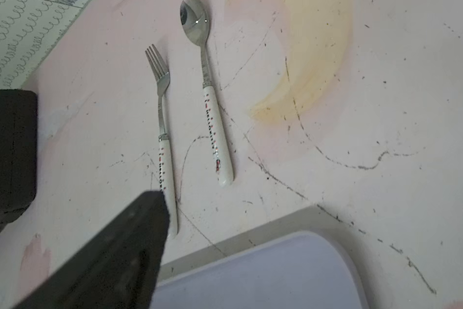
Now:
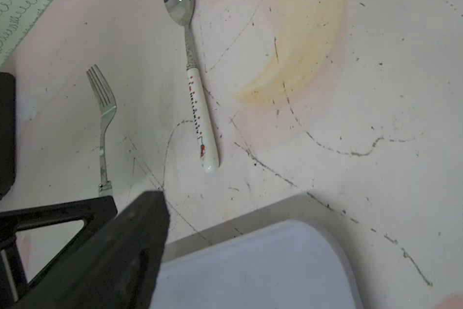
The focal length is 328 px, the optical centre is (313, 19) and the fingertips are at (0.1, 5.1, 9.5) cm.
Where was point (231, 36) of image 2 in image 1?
[245, 56]
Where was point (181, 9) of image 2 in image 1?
[198, 30]
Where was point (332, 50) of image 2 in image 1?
[339, 69]
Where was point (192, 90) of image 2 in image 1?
[208, 107]
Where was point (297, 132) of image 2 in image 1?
[307, 147]
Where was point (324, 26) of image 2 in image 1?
[331, 46]
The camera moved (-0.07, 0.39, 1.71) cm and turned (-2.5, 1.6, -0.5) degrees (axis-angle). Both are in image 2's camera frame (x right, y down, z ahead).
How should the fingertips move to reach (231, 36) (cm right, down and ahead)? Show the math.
Match in image 1: (245, 56)
Lens distortion: small
With the camera's turn undone = (245, 56) rotated by (2.5, -1.6, 0.5) degrees = (235, 41)
Disparity in y = 41 − 36 = 5 px, too small to triangulate
Estimated depth ≈ 28.0 cm
Right of the camera = (x − centre x) × depth ÷ focal length = (231 − 313) × 28.0 ÷ 328 = -7.0 cm
Down from the camera = (y − centre y) × depth ÷ focal length = (36 − 19) × 28.0 ÷ 328 = 1.5 cm
From the fingertips = (right, down, depth) − fingertips = (-7.0, 1.5, 28.0) − (0.1, 5.1, 9.5) = (-7.1, -3.6, 18.5) cm
If I closed now, would that point be between the fingertips? no
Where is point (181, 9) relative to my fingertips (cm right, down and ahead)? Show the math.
Match in image 1: (198, 30)
Lens distortion: small
With the camera's turn undone = (198, 30) rotated by (2.5, -1.6, 0.5) degrees = (188, 15)
Disparity in x = 188 − 181 = 7 px, too small to triangulate
Estimated depth ≈ 31.2 cm
Right of the camera = (x − centre x) × depth ÷ focal length = (181 − 313) × 31.2 ÷ 328 = -12.6 cm
Down from the camera = (y − centre y) × depth ÷ focal length = (9 − 19) × 31.2 ÷ 328 = -1.0 cm
From the fingertips = (right, down, depth) − fingertips = (-12.6, -1.0, 31.2) − (0.1, 5.1, 9.5) = (-12.7, -6.1, 21.7) cm
If I closed now, would that point be between the fingertips? no
